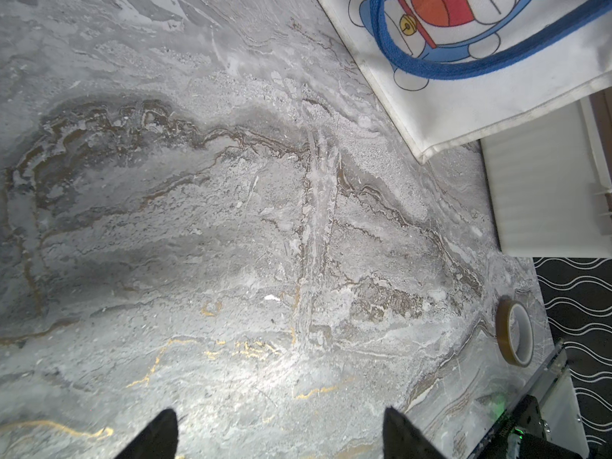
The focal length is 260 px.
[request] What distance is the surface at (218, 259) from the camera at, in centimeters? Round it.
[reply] 19 cm
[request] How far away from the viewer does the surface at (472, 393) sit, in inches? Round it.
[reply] 15 in
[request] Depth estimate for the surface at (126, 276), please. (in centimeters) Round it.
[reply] 16 cm
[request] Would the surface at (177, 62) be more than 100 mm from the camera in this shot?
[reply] yes
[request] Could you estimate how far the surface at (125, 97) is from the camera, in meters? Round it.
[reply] 0.15 m
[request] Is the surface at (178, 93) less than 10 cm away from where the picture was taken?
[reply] no
